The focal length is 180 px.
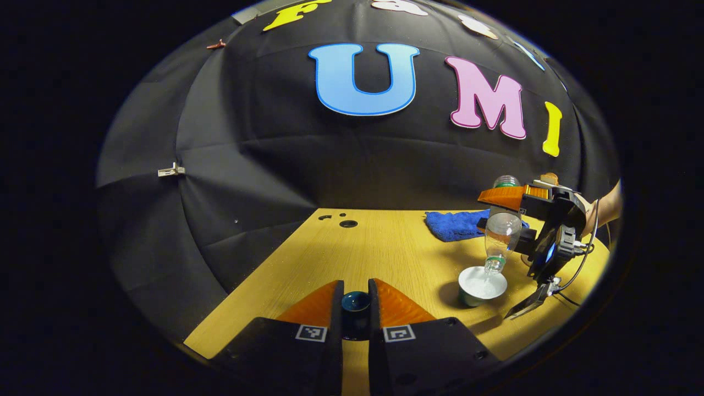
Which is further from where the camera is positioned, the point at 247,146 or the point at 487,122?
the point at 247,146

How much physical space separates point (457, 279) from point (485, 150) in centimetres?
48.1

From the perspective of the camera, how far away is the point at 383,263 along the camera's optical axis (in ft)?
1.109

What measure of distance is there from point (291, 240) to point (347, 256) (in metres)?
0.174

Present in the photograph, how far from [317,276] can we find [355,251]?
0.124 meters

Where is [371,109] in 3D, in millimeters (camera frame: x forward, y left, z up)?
(432, -55, 292)

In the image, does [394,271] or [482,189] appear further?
[482,189]

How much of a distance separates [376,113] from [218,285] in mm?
842

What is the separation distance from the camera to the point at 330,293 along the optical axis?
0.122 metres

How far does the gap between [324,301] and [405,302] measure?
0.059 metres

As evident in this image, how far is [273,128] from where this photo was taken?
48.9 cm

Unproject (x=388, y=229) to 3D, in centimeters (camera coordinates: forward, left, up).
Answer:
(50.8, -10.7, -9.4)

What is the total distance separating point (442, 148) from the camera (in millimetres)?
474

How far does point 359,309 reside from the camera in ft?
0.331

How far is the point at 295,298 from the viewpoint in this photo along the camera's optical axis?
0.228 metres

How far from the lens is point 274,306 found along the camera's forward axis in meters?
0.202

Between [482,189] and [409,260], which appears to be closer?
[409,260]

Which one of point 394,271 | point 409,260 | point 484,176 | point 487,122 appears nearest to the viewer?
point 394,271

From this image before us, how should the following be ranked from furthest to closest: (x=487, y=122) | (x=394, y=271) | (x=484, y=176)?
1. (x=484, y=176)
2. (x=487, y=122)
3. (x=394, y=271)

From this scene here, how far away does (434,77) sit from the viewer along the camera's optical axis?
1.172 feet

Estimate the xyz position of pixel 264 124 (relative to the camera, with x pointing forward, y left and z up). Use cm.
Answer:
(48.1, 29.2, 29.1)

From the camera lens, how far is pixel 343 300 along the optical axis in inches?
4.42

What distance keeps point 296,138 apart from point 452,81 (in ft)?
1.782
